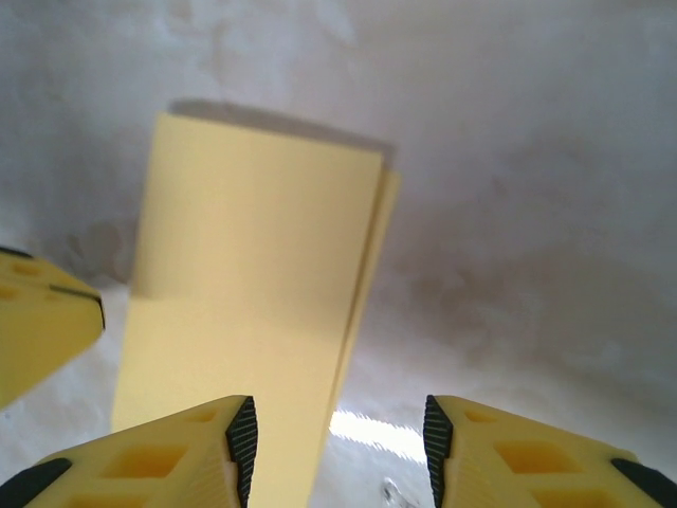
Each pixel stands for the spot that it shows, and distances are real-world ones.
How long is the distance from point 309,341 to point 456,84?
3.56 inches

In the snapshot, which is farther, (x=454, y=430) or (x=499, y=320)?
(x=499, y=320)

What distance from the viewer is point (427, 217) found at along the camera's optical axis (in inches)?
4.71

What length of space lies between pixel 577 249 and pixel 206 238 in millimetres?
122

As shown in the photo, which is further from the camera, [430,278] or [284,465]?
[284,465]

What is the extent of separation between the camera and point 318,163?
0.134 metres

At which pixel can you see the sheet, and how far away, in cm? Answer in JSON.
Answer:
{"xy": [254, 265], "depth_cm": 14.8}

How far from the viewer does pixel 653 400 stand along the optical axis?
98mm

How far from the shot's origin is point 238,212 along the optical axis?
0.492ft

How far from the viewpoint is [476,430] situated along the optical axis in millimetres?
72

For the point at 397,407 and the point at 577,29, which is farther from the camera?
the point at 397,407

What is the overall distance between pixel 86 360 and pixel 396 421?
155mm

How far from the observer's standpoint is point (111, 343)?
0.188m

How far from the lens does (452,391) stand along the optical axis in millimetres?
119

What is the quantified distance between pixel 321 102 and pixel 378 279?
5.9cm

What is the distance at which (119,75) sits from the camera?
0.174m

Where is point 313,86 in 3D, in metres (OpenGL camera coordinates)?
(-0.008, 0.055, -0.133)

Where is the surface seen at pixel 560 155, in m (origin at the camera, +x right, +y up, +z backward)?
(0.055, 0.026, -0.103)
